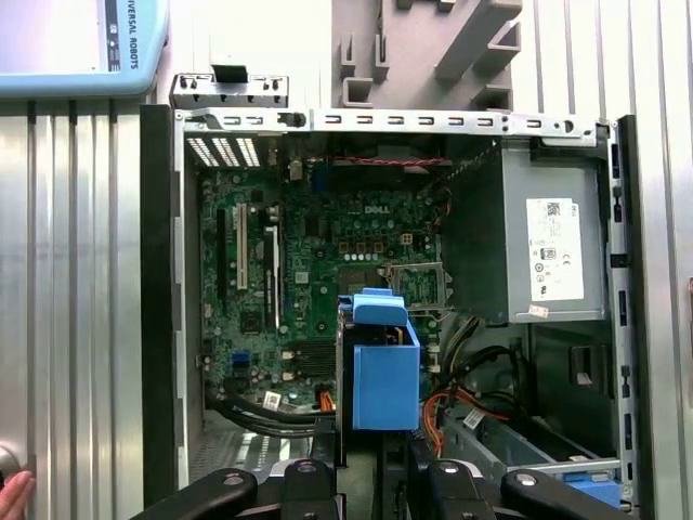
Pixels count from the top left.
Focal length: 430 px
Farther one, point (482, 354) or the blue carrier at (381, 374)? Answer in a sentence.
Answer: Comparing the blue carrier at (381, 374) and point (482, 354), the more distant object is point (482, 354).
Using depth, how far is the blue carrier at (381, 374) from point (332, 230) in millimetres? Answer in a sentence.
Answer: The straight-line distance between the blue carrier at (381, 374) and point (332, 230) is 332 mm.
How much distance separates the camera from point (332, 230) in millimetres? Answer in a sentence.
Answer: From the look of it, point (332, 230) is 448 mm from the camera.
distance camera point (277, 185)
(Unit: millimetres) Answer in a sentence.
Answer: The depth at point (277, 185) is 443 mm.
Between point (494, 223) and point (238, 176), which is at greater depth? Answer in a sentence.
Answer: Comparing point (238, 176) and point (494, 223), the more distant object is point (238, 176).
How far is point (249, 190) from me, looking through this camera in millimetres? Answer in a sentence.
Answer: Along the camera's viewing axis, point (249, 190) is 440 mm out.
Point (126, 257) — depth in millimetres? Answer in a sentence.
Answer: Point (126, 257) appears at a camera distance of 441 mm.
